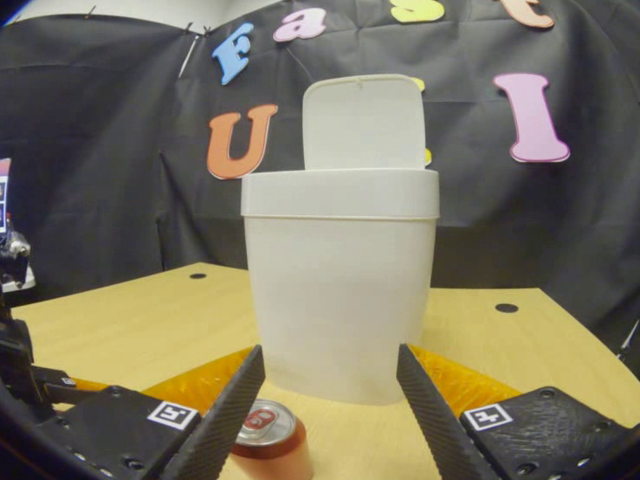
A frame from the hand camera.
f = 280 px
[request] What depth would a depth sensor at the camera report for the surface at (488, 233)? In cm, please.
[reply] 58.8
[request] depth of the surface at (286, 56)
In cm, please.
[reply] 77.6
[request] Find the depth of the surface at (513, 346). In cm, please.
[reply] 34.3
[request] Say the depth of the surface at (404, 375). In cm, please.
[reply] 12.5
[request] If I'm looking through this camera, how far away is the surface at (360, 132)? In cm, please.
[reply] 39.2
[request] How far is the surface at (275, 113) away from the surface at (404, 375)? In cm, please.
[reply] 90.6
